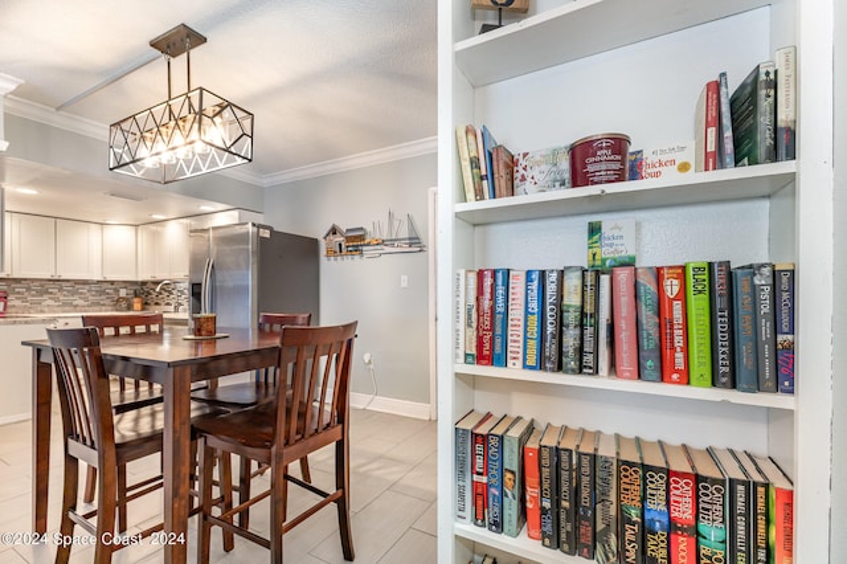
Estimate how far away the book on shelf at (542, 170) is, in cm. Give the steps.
Opposite edges: (513, 170), (570, 170)
Actual size ≈ 15.1 cm
Apparent size = 570 - 513 = 57 px
Focal length ≈ 380 px
Depth = focal length · actual size / apparent size = 380 · 15.1 / 57 = 100.7 cm
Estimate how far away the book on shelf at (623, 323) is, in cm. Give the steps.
Opposite edges: (623, 266), (626, 379)
Actual size ≈ 24.0 cm
Apparent size = √((626 - 623)² + (379 - 266)²) = 113 px
Depth = focal length · actual size / apparent size = 380 · 24.0 / 113 = 80.7 cm
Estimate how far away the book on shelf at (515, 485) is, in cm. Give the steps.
Opposite edges: (520, 419), (507, 536)
Actual size ≈ 28.5 cm
Apparent size = √((520 - 507)² + (536 - 419)²) = 118 px
Depth = focal length · actual size / apparent size = 380 · 28.5 / 118 = 91.8 cm
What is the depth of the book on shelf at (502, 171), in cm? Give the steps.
Opposite edges: (501, 145), (504, 197)
Actual size ≈ 13.6 cm
Apparent size = √((504 - 501)² + (197 - 145)²) = 52 px
Depth = focal length · actual size / apparent size = 380 · 13.6 / 52 = 99.4 cm
